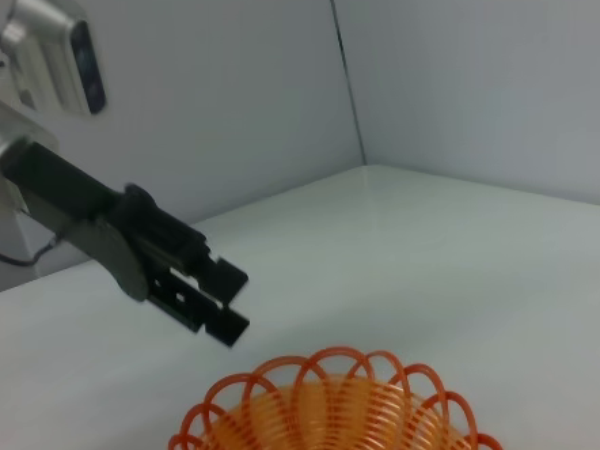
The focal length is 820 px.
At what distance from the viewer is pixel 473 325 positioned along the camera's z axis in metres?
0.500

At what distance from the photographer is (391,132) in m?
0.887

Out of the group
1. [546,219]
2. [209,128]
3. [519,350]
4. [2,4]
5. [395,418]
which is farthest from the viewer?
[209,128]

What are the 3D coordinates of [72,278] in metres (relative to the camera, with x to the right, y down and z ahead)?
(-0.218, 0.051, 0.787)

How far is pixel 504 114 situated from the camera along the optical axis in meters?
0.722

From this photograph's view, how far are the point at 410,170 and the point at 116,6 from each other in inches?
13.47

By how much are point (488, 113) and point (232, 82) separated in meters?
0.279

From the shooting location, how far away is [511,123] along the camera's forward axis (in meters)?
0.718

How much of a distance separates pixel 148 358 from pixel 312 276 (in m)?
0.148

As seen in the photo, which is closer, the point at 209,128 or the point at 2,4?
the point at 2,4

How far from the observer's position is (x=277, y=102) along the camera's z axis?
0.899m

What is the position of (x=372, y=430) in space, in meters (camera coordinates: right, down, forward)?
(0.035, 0.098, 0.390)

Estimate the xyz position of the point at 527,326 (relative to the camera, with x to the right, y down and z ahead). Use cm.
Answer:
(13.3, 6.0, 48.2)

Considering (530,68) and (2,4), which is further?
(2,4)

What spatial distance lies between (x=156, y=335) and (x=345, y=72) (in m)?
0.439

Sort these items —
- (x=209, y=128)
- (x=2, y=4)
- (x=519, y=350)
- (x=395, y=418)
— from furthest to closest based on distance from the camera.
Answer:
1. (x=209, y=128)
2. (x=2, y=4)
3. (x=519, y=350)
4. (x=395, y=418)

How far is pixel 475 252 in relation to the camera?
2.003ft

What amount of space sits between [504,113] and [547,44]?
0.083 metres

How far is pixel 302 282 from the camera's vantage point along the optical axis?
2.084 feet

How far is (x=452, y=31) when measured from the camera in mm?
748

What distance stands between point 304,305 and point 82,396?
16.5cm

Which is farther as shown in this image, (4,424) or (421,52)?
(421,52)

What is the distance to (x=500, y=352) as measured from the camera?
1.509 ft
